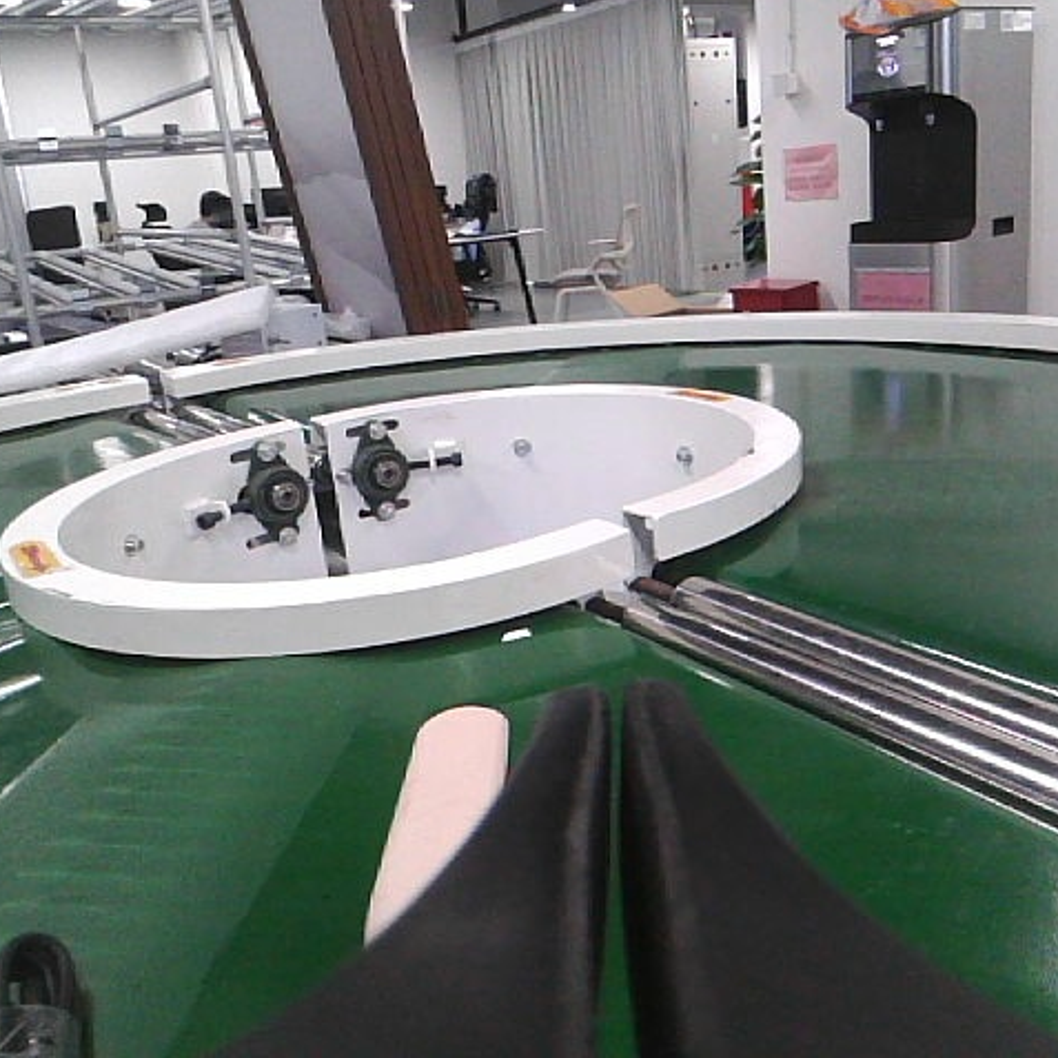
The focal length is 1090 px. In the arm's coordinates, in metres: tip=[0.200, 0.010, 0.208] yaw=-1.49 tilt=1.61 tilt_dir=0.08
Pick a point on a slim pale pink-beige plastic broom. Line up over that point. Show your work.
Slim pale pink-beige plastic broom: pixel (438, 823)
Spot straight below the gripper: (608, 759)
Gap right in the picture: about -0.066 m
Gap up in the picture: about 0.208 m (measured in the arm's xy plane; from this camera angle, the point appears below the landing spot)
Picture right, in the arm's axes = (cos(yaw), sin(yaw)) = (cos(-1.49), sin(-1.49)) = (0.081, -0.997)
Picture up, in the arm's axes = (-sin(yaw), cos(yaw)) = (0.997, 0.081)
Move = gap right * picture right + gap up * picture up = -0.066 * (0.081, -0.997) + 0.208 * (0.997, 0.081) = (0.202, 0.083) m
Target = tip + move = (0.200, 0.010) + (0.202, 0.083) = (0.402, 0.093) m
Length of the move = sqrt(0.202^2 + 0.083^2) = 0.218 m
Lined up before moving (within 0.02 m)? 0.218 >= 0.02, so no
